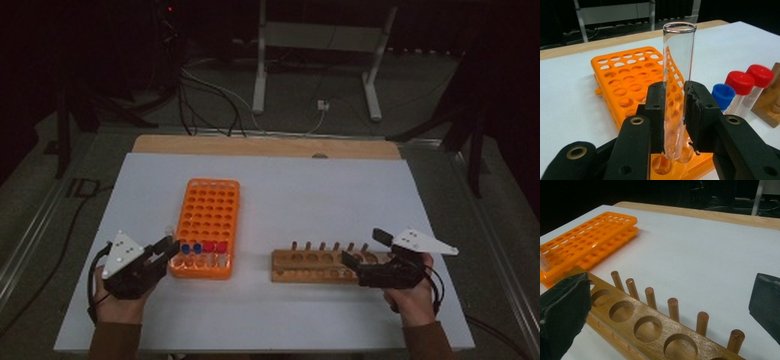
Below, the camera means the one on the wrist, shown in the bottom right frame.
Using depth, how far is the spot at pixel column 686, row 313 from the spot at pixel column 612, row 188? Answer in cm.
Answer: 149.1 cm
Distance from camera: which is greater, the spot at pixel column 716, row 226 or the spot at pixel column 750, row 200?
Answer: The spot at pixel column 750, row 200
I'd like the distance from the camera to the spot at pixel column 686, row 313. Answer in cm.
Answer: 23.2 cm
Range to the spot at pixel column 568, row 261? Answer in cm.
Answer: 28.6 cm
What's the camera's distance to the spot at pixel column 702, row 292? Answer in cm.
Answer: 25.5 cm
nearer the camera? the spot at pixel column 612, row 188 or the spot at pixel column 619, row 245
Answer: The spot at pixel column 619, row 245
